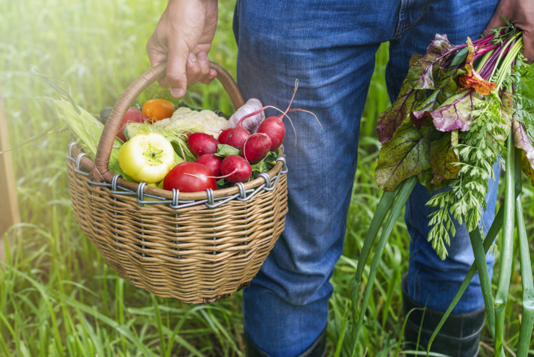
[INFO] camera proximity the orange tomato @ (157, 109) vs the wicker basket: The wicker basket.
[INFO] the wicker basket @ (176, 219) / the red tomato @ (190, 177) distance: 0.062 meters.
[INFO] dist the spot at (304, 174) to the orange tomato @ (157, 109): 0.274 meters.
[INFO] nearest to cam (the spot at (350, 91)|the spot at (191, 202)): The spot at (191, 202).
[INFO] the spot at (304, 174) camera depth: 1.090 meters.
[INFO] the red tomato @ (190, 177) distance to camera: 0.940 meters.
